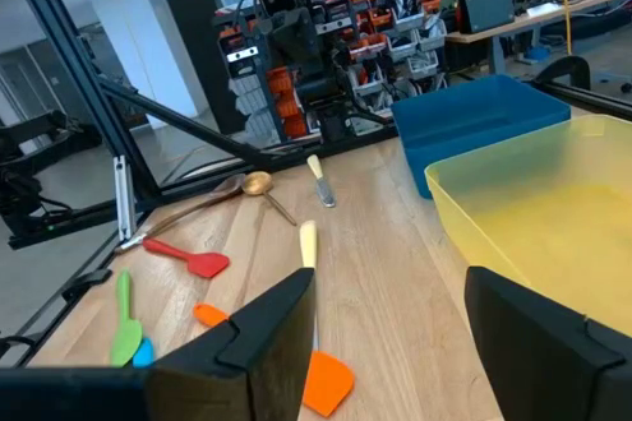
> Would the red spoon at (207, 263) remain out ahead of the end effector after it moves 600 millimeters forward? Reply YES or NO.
NO.
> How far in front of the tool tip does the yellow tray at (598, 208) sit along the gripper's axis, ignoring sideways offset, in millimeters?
About 263 millimeters.
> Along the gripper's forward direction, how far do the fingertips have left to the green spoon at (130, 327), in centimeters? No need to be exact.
Looks like 24 centimeters.
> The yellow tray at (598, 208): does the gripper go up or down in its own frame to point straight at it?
The gripper should go down.
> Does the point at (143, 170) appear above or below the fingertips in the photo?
The point at (143, 170) appears above the fingertips in the photo.
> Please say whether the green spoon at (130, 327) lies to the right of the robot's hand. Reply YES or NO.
NO.
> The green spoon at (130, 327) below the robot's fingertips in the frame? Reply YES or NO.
YES.
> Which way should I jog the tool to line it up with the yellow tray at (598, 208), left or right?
I'd say right.
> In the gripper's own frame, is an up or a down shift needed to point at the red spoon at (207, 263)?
You'd move down.
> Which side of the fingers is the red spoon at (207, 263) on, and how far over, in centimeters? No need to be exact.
That's 18 centimeters to the left.
